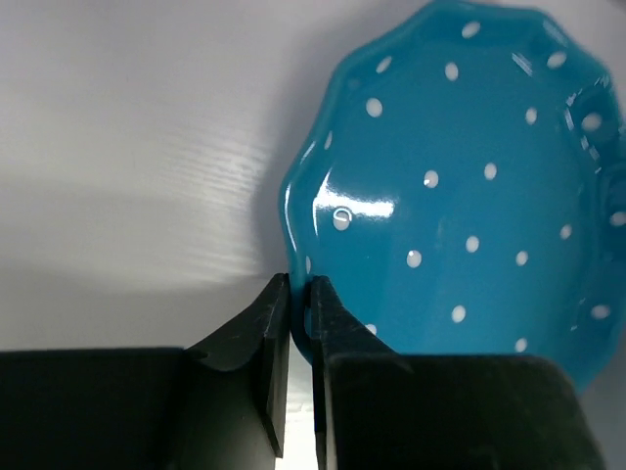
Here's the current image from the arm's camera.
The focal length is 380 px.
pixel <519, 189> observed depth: 190 millimeters.
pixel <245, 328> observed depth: 91 millimeters.
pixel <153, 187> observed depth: 136 millimeters.
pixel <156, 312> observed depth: 139 millimeters.
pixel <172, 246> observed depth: 140 millimeters.
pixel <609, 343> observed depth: 198 millimeters.
